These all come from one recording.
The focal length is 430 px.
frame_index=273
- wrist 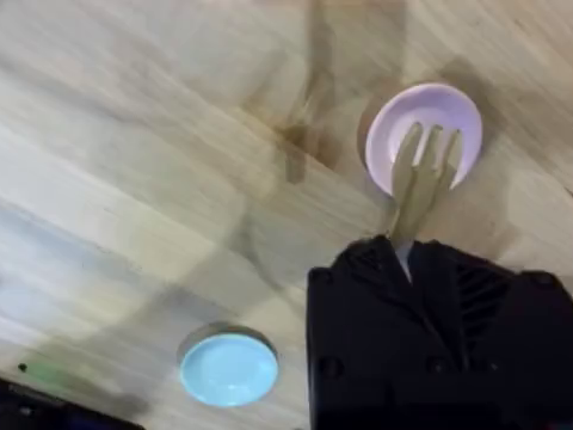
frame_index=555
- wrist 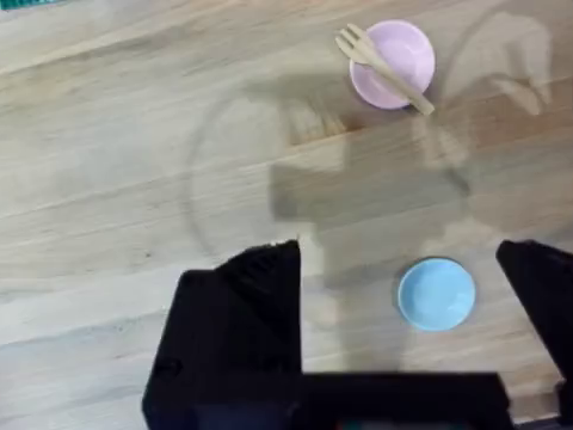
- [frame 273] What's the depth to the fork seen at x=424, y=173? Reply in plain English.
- 193 mm or so.
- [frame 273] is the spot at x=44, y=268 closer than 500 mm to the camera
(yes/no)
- Yes.
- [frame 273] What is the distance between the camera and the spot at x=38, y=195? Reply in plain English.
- 288 mm.
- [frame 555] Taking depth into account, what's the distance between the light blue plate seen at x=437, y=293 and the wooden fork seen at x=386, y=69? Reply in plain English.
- roughly 232 mm
